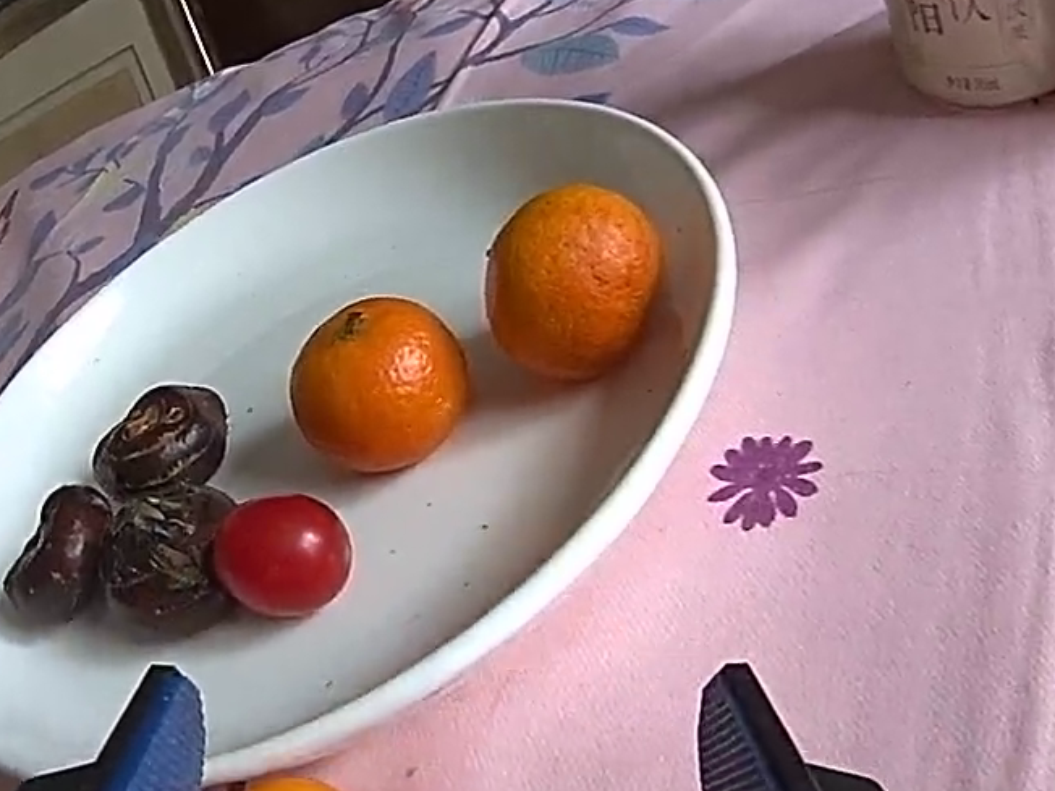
### Would a 2cm slot accommodate the red tomato @ (282, 552) widthwise?
No

### Find the distance between the white plate @ (507, 515) and the camera.
23.1cm

### Camera distance of the red tomato @ (282, 552)?
22.3cm

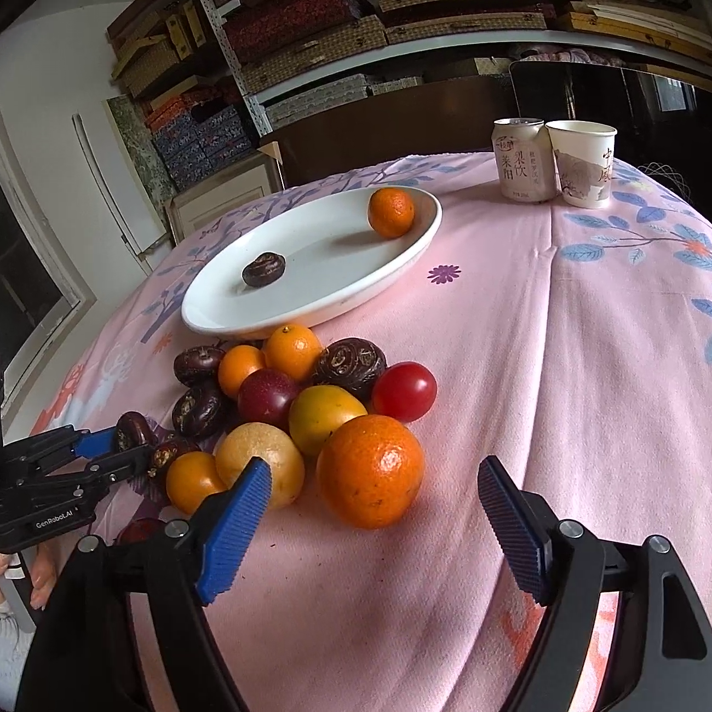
### Find the distance between the dark chestnut-like fruit @ (195, 364) and the camera.
20.7cm

### Camera distance of the white plate @ (338, 263)?
29.7cm

